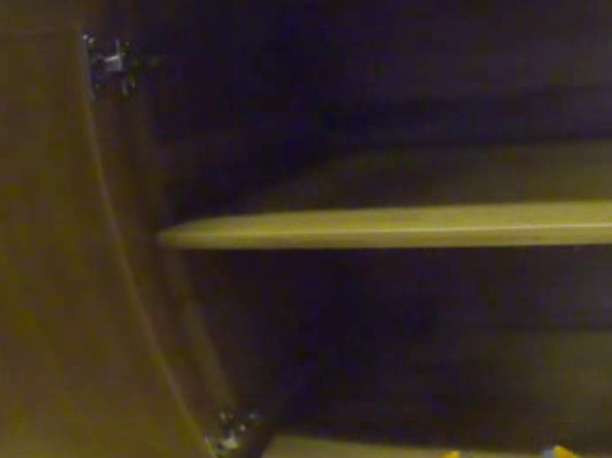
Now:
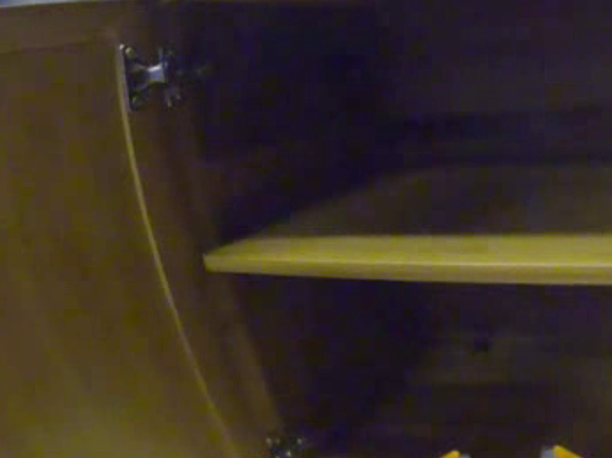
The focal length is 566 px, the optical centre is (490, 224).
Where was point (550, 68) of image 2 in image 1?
[484, 55]
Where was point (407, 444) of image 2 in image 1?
[358, 418]
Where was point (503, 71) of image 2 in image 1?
[439, 59]
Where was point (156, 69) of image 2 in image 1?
[114, 59]
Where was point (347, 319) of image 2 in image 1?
[295, 297]
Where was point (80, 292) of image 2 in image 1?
[49, 269]
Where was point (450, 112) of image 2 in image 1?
[389, 98]
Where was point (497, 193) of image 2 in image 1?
[434, 172]
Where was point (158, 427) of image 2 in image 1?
[122, 399]
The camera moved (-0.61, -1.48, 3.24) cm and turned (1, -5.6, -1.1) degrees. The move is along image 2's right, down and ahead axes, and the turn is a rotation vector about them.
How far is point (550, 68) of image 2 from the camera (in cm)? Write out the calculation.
Same point in image 1: (484, 55)
Lens distortion: too large to triangulate
Estimated depth ~ 53.6 cm
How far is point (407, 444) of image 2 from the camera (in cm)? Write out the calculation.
Same point in image 1: (358, 418)
Lens distortion: too large to triangulate
Estimated depth ~ 53.2 cm
